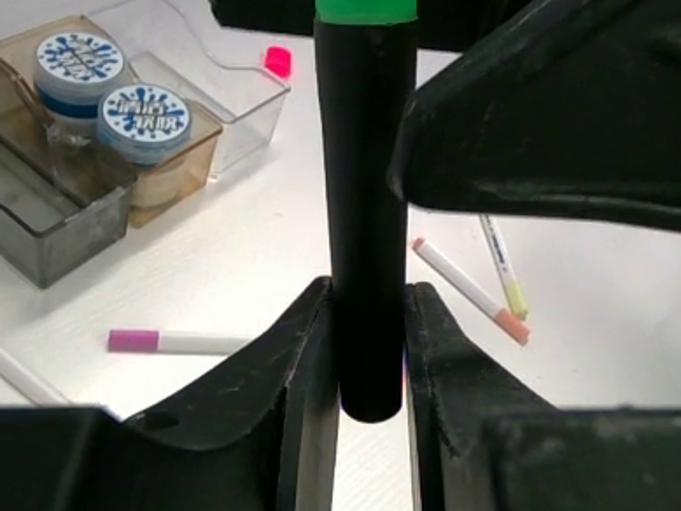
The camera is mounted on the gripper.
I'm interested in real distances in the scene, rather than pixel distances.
Prompt: How much is the distance from pixel (x=431, y=170) to pixel (x=632, y=340)?
Response: about 581 millimeters

Prompt: How much is the distance from pixel (x=478, y=252) to pixel (x=252, y=354)?
Response: about 521 millimeters

Prompt: How much is the distance from pixel (x=555, y=377) to pixel (x=449, y=100)?
Response: about 512 millimeters

